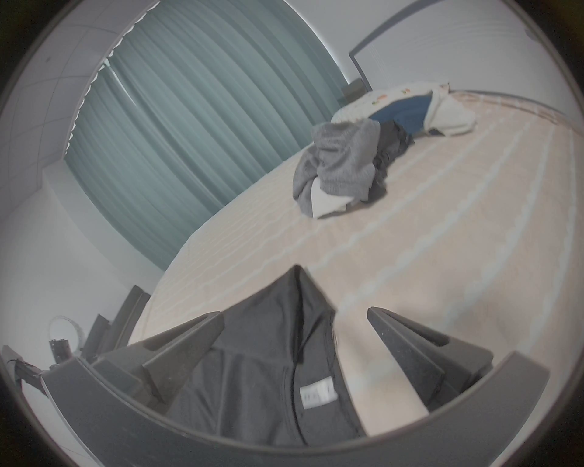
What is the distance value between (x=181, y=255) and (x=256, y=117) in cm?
127.1

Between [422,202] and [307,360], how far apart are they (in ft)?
0.830

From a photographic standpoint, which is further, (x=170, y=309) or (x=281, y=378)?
(x=170, y=309)

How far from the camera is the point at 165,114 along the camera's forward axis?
0.999m

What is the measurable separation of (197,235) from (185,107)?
1182mm

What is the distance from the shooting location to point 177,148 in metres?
1.204

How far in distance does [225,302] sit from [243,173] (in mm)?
1385

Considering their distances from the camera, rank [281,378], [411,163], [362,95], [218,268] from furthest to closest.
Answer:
[362,95] → [218,268] → [411,163] → [281,378]

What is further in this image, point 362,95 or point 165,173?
point 165,173

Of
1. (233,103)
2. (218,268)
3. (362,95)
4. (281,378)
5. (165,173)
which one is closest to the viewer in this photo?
(281,378)

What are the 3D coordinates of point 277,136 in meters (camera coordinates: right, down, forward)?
(-0.122, -0.872, 1.267)

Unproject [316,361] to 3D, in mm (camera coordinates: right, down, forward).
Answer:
(26, 128, 132)

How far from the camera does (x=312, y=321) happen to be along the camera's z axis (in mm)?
159

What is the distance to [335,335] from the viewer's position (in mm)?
143

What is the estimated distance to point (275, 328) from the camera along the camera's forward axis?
0.166m

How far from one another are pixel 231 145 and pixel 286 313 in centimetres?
151.9

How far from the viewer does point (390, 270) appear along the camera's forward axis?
0.513ft

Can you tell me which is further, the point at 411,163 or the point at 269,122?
the point at 269,122

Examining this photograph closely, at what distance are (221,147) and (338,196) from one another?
4.729 feet

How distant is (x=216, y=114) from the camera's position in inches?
43.24

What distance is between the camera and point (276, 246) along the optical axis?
0.330 meters

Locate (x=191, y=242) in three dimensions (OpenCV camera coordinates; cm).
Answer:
(-74.8, 6.6, 106.5)

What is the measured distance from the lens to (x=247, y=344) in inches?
6.89
